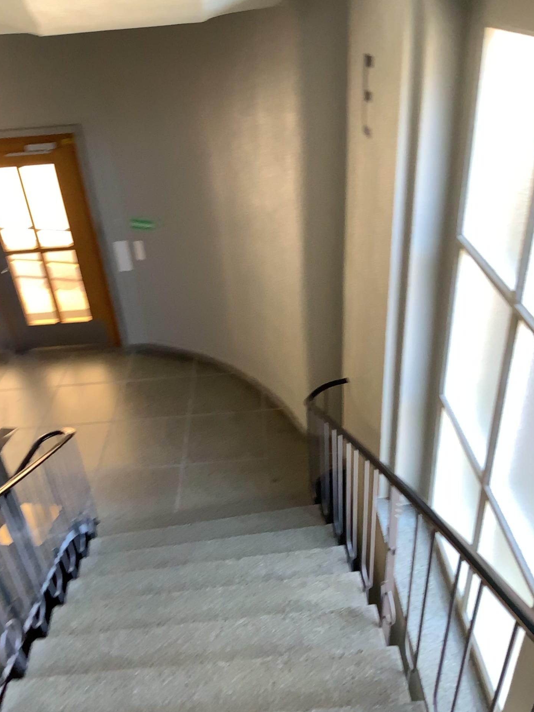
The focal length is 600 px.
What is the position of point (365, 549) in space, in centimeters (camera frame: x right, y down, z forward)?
(51, 99, 309)

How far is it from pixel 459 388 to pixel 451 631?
1.18 m

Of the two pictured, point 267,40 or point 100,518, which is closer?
point 267,40

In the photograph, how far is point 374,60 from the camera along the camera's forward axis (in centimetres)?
322

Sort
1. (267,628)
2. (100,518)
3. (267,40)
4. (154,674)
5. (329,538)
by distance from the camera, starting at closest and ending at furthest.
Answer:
(154,674) → (267,628) → (329,538) → (267,40) → (100,518)

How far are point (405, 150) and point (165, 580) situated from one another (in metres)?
2.56

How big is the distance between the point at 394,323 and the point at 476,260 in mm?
513

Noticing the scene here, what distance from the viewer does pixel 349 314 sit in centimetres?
444

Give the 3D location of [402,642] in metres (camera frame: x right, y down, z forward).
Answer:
(0.54, 1.14, 2.41)

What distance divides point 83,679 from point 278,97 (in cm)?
370

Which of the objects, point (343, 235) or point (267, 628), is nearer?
point (267, 628)

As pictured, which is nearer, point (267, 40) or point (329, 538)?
point (329, 538)

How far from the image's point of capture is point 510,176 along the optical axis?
247 cm

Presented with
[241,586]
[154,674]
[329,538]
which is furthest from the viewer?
[329,538]

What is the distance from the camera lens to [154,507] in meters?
4.60

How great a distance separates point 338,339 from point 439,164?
2.51 m

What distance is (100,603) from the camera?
10.6 ft

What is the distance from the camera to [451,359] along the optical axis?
3043mm

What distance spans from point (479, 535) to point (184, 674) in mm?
1384

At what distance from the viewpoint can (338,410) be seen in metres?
4.79

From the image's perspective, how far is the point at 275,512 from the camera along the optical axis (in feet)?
14.2

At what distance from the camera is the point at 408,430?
3.33 meters

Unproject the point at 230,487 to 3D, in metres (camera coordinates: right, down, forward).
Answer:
(-0.30, 1.07, 4.91)
